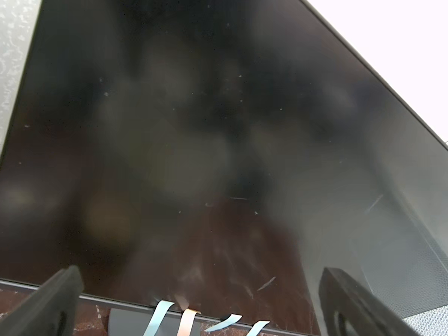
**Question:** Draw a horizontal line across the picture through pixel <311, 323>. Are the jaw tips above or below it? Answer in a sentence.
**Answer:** In the picture, the jaw tips are above pixel <311, 323>.

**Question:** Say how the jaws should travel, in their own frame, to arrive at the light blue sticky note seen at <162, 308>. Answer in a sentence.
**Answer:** The TCP reaches the light blue sticky note seen at <162, 308> after a tool-frame translation of 4.8 cm to the left, 24.2 cm down and 13.6 cm forward.

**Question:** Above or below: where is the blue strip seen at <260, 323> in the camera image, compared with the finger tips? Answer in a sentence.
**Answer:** The blue strip seen at <260, 323> appears below the finger tips in the camera image.

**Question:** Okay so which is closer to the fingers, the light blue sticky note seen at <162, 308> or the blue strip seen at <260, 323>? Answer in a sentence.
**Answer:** The hand is nearer to either the light blue sticky note seen at <162, 308> or the blue strip seen at <260, 323>, and that one is the light blue sticky note.

